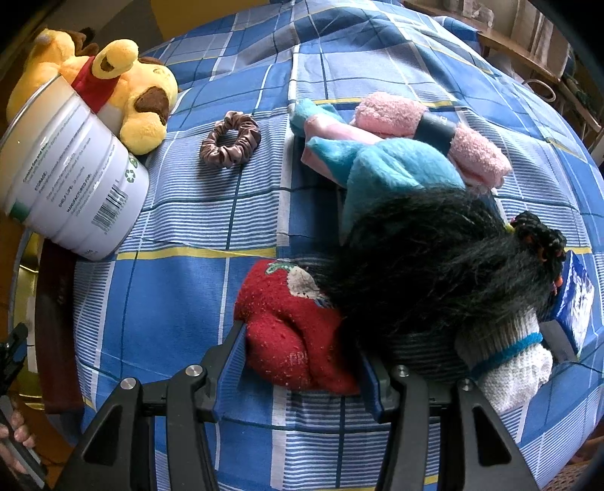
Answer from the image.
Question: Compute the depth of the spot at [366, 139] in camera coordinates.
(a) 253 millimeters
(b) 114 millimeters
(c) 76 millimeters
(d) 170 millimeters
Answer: (b)

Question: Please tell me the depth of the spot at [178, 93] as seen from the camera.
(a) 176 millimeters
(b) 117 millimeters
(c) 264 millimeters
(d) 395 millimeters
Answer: (c)

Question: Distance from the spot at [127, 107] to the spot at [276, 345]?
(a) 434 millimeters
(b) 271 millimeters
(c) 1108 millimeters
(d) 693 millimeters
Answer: (b)

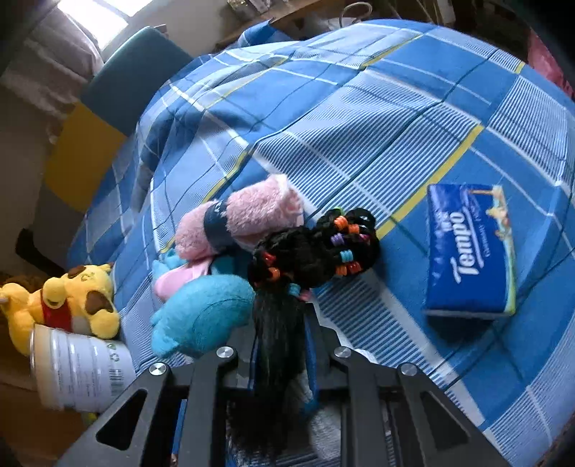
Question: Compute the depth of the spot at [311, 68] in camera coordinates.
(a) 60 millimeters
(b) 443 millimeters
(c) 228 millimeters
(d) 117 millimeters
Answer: (c)

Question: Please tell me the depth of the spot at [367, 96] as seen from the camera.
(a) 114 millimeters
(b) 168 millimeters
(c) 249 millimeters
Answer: (b)

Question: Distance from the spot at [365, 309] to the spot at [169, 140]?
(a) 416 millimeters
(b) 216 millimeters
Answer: (a)

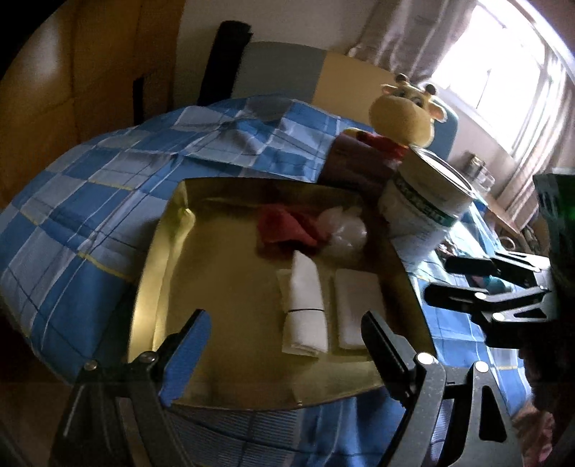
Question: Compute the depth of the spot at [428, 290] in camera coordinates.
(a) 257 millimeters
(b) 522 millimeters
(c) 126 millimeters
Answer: (c)

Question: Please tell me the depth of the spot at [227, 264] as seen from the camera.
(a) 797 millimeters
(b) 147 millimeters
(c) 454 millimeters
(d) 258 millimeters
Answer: (d)

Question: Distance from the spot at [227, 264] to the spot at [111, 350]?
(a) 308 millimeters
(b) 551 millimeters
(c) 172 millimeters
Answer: (c)

